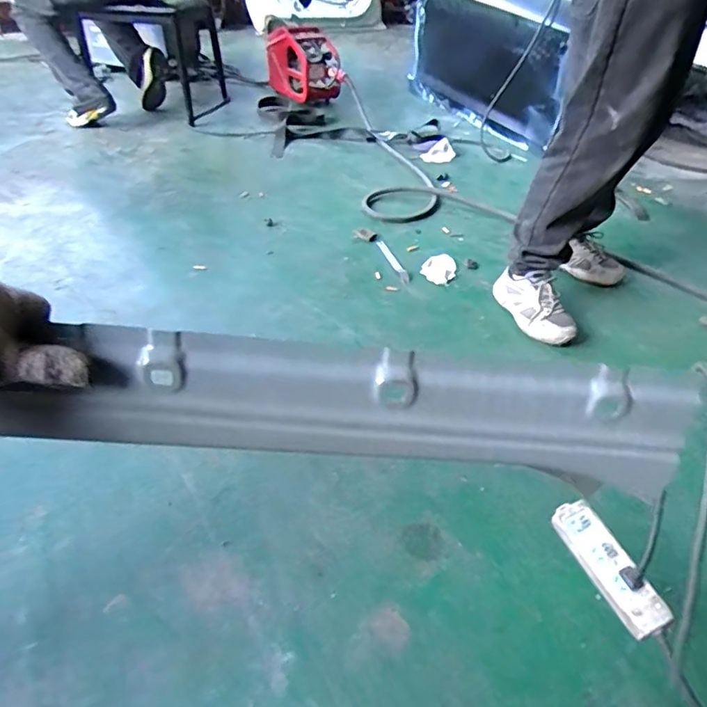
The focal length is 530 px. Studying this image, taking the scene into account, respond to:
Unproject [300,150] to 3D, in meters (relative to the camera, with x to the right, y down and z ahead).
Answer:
(-0.223, -0.859, 2.240)

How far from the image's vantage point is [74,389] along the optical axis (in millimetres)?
412

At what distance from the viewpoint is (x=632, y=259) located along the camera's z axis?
1489 mm

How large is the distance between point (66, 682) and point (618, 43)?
4.560 feet

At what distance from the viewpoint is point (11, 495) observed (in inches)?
36.20

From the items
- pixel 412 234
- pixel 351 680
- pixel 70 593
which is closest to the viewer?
pixel 351 680

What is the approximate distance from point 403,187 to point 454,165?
1.002 feet

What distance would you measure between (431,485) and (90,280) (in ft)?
3.839

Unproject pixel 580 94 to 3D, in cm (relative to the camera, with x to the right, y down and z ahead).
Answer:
(46.5, -52.9, 108.3)

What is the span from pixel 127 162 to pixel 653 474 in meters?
2.421

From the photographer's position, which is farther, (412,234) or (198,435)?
(412,234)

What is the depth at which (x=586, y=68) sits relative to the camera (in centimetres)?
106.7

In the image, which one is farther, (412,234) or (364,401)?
(412,234)

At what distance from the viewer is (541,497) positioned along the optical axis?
2.946ft

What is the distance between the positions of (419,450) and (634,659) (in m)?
0.532

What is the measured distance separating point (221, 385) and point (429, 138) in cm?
219.3

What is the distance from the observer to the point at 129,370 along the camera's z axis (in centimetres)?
41.5

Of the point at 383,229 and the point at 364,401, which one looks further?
the point at 383,229

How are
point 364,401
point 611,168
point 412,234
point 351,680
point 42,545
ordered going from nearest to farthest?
point 364,401 → point 351,680 → point 42,545 → point 611,168 → point 412,234

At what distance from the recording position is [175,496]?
0.909 metres

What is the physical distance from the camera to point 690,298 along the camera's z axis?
4.653 feet

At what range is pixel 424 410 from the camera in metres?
0.439

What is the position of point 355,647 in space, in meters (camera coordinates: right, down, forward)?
(0.002, 0.403, 0.726)
